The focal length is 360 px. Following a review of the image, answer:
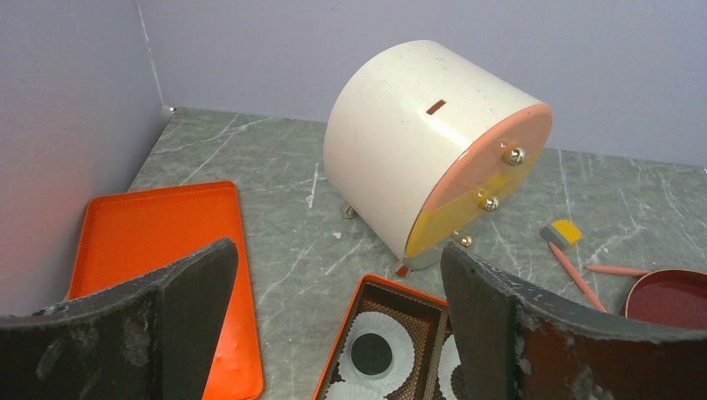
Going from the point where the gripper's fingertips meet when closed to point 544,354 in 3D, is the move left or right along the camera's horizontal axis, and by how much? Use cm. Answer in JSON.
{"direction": "right", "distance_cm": 4.4}

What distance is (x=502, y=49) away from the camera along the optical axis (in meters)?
0.605

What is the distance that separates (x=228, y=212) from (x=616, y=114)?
0.737 metres

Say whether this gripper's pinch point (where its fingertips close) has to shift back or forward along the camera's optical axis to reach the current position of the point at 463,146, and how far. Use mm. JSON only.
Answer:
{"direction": "forward", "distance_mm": 180}

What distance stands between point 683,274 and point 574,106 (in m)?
0.334

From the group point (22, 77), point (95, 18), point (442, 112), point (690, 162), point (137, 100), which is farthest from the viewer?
point (690, 162)

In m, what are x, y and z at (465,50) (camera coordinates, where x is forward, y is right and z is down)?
(0.609, 0.193, -0.259)

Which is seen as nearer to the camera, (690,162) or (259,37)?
(259,37)

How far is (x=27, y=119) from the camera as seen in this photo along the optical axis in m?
0.387

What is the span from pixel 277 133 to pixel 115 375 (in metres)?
0.628

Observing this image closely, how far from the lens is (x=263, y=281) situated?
47.3 centimetres

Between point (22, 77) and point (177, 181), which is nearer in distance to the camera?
point (22, 77)

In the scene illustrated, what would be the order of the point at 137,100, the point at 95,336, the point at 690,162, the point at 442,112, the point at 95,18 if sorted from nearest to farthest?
the point at 95,336 → the point at 442,112 → the point at 95,18 → the point at 137,100 → the point at 690,162

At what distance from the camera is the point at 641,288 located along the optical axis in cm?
52.7

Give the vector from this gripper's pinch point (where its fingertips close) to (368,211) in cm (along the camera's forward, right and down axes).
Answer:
(28.5, 2.5, -0.7)

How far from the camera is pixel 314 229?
537mm

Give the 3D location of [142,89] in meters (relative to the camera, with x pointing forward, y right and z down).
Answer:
(0.616, -0.363, -0.195)

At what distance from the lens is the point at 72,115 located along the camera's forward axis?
45.3cm

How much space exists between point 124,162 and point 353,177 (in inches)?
15.70

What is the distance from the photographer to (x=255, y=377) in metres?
0.393

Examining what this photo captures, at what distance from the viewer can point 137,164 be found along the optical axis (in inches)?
24.15

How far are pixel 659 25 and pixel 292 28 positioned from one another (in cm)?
59.1

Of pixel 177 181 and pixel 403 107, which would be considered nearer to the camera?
pixel 403 107

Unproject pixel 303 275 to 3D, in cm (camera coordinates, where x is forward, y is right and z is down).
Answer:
(48.5, -6.5, 9.8)

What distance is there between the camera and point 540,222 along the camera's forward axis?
0.603 m

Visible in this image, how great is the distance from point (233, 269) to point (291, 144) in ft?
1.748

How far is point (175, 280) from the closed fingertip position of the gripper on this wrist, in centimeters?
6.7
